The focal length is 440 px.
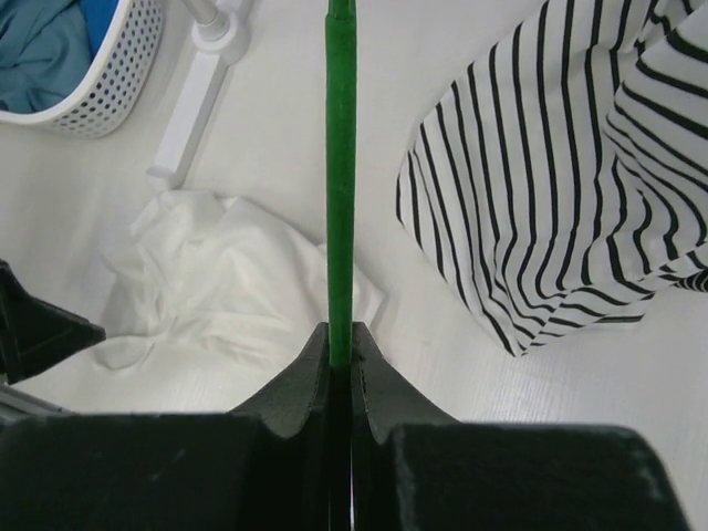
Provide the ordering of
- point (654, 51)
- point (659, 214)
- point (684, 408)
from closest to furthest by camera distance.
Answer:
point (654, 51)
point (659, 214)
point (684, 408)

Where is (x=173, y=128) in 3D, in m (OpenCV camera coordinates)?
(-0.194, -0.150, 0.462)

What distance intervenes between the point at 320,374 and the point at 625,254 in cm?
23.3

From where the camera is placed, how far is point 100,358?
450mm

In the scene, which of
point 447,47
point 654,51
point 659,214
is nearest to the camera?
point 654,51

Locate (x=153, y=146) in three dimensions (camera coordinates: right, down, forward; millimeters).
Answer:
(-226, -138, 485)

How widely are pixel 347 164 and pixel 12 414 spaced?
54.2cm

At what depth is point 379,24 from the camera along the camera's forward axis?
0.464 meters

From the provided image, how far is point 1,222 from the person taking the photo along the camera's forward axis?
50.1cm

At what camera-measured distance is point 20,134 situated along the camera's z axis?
517 mm

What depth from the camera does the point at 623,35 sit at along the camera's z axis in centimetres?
31.9

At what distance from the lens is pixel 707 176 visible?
7.55 inches

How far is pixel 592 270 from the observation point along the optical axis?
26.9 cm

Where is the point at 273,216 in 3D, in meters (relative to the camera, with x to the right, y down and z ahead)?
(-0.082, -0.054, 0.446)

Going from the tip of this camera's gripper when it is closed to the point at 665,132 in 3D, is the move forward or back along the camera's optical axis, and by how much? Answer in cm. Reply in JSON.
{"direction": "forward", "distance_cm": 5.2}

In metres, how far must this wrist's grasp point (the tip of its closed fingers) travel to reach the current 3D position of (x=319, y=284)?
0.247

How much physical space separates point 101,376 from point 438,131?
415 mm

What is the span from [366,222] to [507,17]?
0.849 ft

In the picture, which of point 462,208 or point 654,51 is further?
point 462,208

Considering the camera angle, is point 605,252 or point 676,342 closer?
point 605,252

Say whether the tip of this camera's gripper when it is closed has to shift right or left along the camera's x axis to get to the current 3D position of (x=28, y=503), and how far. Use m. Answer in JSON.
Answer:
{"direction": "left", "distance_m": 0.019}

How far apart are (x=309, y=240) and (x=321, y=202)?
0.041 m

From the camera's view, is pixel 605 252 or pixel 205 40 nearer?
pixel 605 252

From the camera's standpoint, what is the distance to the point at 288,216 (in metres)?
0.444

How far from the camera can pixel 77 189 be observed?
0.491m

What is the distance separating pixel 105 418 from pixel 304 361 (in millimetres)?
71

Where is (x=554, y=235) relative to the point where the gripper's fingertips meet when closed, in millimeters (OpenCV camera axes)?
(163, -47, 192)
